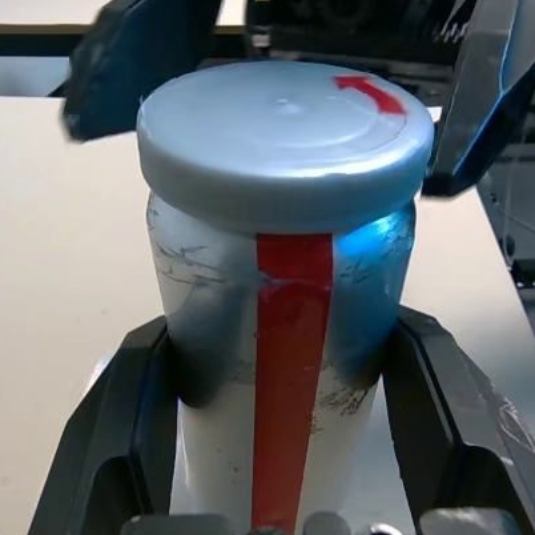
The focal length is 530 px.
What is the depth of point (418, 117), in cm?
9.0
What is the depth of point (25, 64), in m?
1.69
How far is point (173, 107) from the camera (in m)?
0.09
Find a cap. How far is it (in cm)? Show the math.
Location: (270, 145)
Edges: (139, 140), (429, 154)
Apparent size = √((429 − 139)² + (154 − 140)²) = 290 px
Real size ≈ 4.7 cm
Depth = focal length × real size / apparent size = 530 × 4.7 / 290 = 8.6 cm
